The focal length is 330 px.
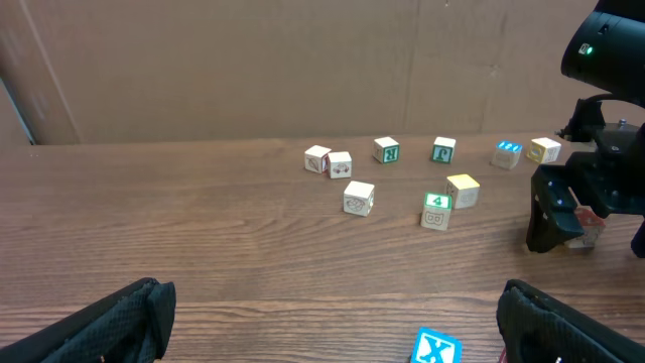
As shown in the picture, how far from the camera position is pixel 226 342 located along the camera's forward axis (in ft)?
0.857

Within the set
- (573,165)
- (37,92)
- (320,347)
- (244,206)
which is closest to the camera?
(320,347)

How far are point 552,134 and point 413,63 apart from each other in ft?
0.985

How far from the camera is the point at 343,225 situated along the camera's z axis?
38.8 cm

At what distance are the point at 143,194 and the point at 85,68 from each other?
0.308 metres

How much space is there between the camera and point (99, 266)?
0.335 meters

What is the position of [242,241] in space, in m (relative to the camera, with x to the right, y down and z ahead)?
(-0.091, 0.066, 0.366)

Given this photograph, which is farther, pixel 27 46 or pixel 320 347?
pixel 27 46

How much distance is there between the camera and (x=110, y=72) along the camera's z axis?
583mm

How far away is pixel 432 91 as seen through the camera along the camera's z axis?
586 millimetres

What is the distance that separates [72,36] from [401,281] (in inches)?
25.87

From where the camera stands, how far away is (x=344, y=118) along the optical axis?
24.22 inches

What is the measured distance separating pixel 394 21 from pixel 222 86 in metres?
0.317

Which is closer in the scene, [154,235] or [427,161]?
[154,235]

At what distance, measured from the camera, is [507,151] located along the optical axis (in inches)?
19.12

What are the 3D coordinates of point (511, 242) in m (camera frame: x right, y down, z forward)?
(0.206, 0.066, 0.356)

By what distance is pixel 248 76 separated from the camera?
58.0 centimetres

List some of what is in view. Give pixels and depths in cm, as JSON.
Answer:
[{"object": "cardboard wall", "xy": [301, 61], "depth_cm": 56.4}]
